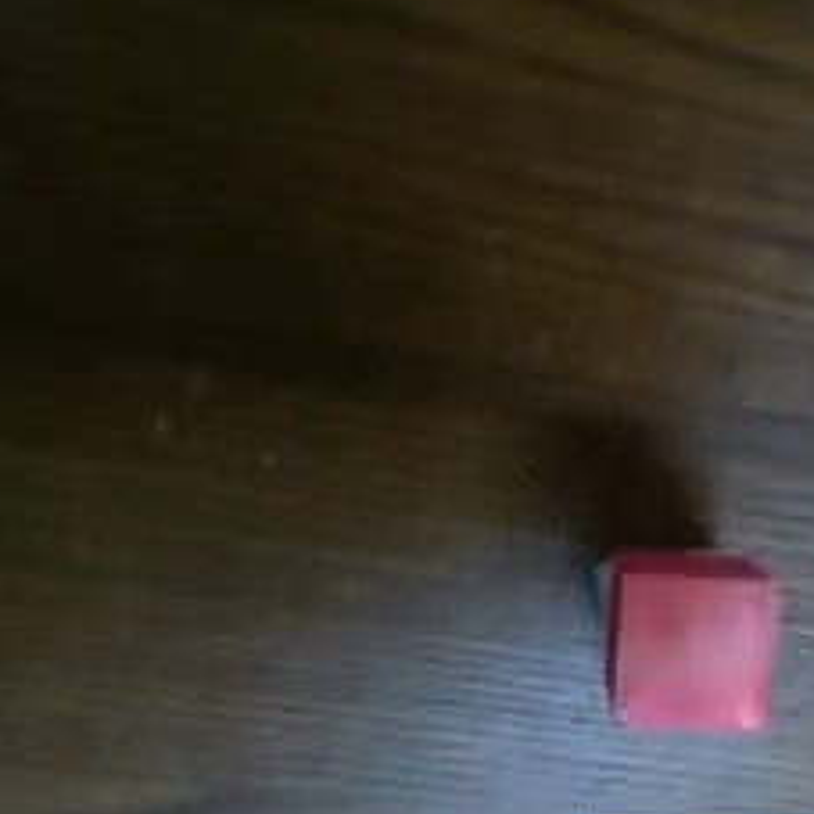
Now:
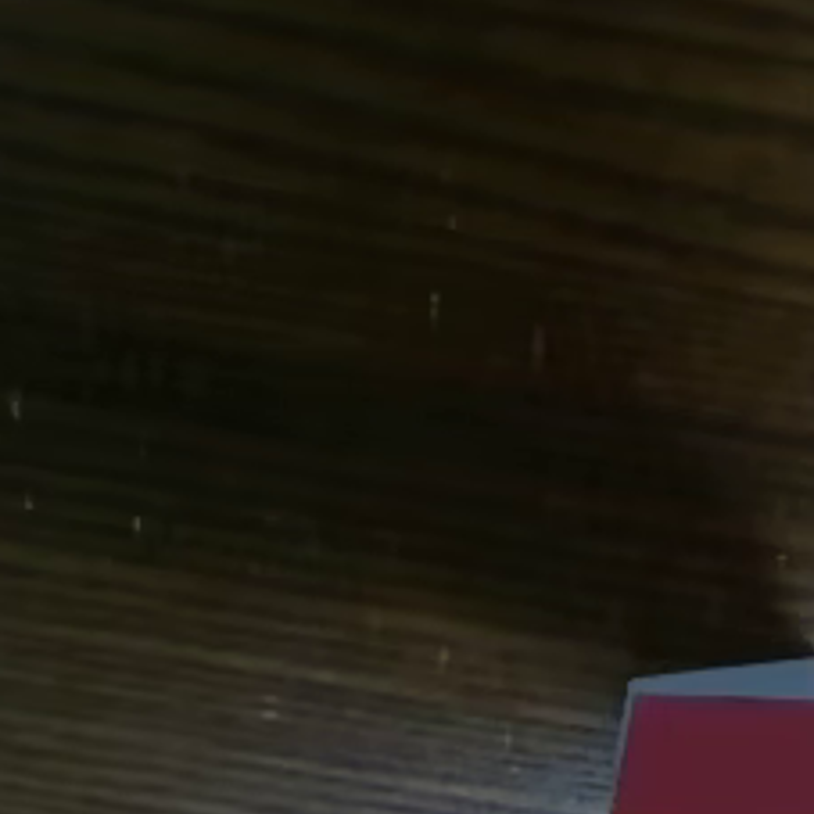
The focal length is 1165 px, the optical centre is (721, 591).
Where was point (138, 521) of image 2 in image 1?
[268, 460]
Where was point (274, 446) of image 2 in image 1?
[365, 409]
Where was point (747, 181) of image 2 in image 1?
[668, 250]
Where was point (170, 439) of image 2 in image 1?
[296, 404]
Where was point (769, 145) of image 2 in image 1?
[681, 230]
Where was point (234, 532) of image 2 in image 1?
[335, 467]
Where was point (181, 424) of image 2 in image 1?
[304, 395]
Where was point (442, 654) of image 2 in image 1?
[471, 549]
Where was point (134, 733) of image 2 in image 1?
[251, 610]
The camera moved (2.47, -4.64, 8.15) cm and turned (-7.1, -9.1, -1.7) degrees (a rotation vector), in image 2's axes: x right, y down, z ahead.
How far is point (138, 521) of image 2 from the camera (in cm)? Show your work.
Same point in image 1: (268, 460)
Lens distortion: small
Without the rotation = (268, 460) rotated by (7.1, 9.1, 1.7) degrees = (469, 310)
Disparity in x = 469 - 138 = 331 px
Pixels from centre = 469 - 721 = -252 px
Depth = (focal length * move right - pixels from centre * move ahead) / disparity = (1165 * 2.47 - (-252) * 8.15) / 331 = (2877.55 - (-2053.8)) / 331 = 4931.35 / 331 = 14.9 cm
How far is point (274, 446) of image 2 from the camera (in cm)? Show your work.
Same point in image 1: (365, 409)
Lens distortion: small
Without the rotation = (365, 409) rotated by (7.1, 9.1, 1.7) degrees = (560, 258)
Disparity in x = 560 - 274 = 286 px
Pixels from centre = 560 - 721 = -161 px
Depth = (focal length * move right - pixels from centre * move ahead) / disparity = (1165 * 2.47 - (-161) * 8.15) / 286 = (2877.55 - (-1312.15)) / 286 = 4189.7 / 286 = 14.6 cm
